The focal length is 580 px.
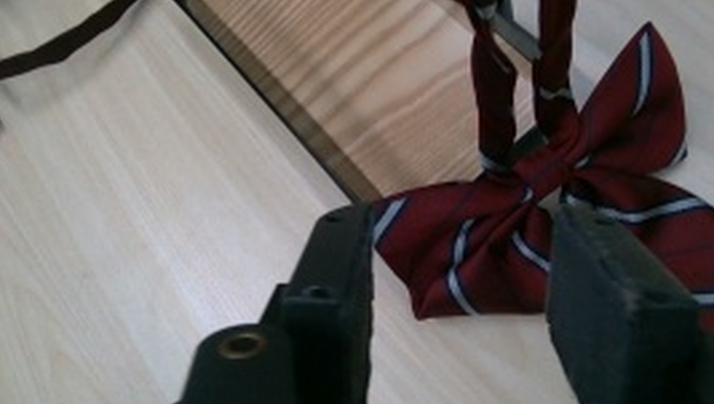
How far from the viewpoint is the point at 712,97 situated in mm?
230

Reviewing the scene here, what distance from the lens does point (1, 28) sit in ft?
1.180

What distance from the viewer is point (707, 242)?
0.693 ft

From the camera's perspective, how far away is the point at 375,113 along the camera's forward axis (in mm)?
264

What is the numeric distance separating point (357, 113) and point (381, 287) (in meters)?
0.079

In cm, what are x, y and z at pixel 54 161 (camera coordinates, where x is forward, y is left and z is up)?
(32.1, 15.9, 2.1)

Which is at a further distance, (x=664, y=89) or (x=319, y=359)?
(x=664, y=89)

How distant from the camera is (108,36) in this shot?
1.095 feet

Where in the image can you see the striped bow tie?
[586, 199]

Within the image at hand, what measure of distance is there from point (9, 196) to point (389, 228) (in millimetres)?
228

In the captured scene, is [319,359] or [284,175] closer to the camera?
[319,359]

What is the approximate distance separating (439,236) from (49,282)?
20.5 centimetres

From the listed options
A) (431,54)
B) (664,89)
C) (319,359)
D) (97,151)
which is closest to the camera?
(319,359)

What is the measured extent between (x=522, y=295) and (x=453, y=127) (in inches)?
3.10

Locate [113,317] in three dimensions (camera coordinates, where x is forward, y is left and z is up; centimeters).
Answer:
(28.6, 11.5, -5.5)

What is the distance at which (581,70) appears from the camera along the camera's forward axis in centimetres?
25.0

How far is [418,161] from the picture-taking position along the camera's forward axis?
25.2cm

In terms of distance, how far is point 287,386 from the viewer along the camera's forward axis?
0.062m
